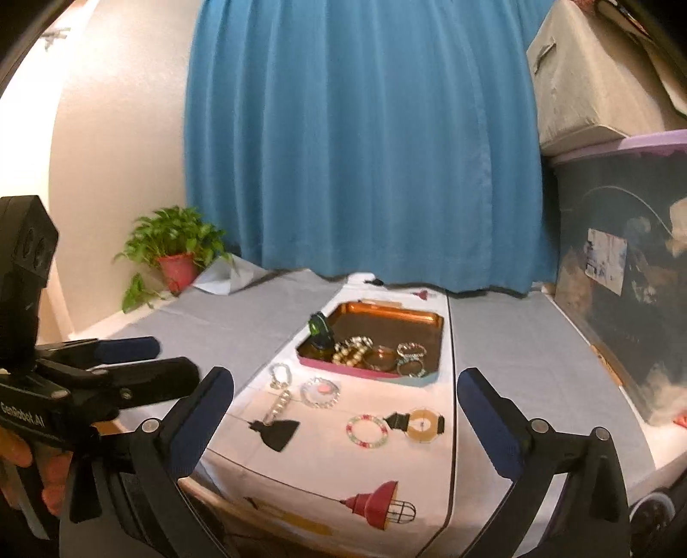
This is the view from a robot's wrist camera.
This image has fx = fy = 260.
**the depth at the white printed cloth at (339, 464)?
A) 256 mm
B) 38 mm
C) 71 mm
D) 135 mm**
A)

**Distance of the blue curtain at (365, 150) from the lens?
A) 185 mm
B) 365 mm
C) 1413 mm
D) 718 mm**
D)

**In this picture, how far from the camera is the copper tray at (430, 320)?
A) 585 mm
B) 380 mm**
A)

